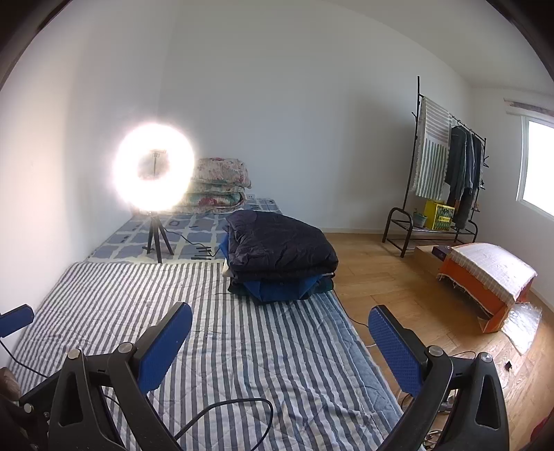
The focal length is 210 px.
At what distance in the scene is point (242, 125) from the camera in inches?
61.19

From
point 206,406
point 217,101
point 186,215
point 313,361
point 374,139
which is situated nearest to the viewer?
point 206,406

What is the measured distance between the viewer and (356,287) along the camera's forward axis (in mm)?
1206

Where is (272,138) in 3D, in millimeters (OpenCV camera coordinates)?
(-53, -842, 1640)

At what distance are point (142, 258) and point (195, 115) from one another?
4.452 feet

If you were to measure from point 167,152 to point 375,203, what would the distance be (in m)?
1.974

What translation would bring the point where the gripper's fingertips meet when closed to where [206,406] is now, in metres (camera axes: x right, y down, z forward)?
(-0.113, 0.219, 0.115)

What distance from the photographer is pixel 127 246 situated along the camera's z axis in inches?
27.88

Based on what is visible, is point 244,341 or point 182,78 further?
point 182,78

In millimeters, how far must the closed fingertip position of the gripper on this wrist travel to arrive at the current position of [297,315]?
380

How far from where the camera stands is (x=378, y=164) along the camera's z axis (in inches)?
74.16

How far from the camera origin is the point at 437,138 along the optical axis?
1.439 m

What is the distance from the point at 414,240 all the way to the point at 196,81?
2573 mm

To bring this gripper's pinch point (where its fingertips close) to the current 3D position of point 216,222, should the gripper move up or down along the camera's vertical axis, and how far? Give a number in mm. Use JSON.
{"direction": "up", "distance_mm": 123}

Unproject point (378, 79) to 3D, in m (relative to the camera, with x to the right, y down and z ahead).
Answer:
(0.978, -1.582, 1.508)

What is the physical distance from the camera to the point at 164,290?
1.669ft

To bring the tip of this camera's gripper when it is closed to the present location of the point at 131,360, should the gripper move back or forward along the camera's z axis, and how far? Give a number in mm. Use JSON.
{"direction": "back", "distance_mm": 75}

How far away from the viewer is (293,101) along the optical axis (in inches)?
60.46

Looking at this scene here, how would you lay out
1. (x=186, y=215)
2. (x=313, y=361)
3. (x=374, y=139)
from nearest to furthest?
1. (x=313, y=361)
2. (x=186, y=215)
3. (x=374, y=139)

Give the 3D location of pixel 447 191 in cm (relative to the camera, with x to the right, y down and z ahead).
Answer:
(189.8, -54.7, 182.7)

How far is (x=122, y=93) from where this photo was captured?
2.376ft

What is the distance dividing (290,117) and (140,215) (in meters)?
1.371

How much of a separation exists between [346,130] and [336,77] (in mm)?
527

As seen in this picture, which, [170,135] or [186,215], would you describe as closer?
[170,135]

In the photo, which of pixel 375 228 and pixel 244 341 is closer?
pixel 244 341

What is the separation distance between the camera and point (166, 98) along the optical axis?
1312mm

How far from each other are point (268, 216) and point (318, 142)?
4.371ft
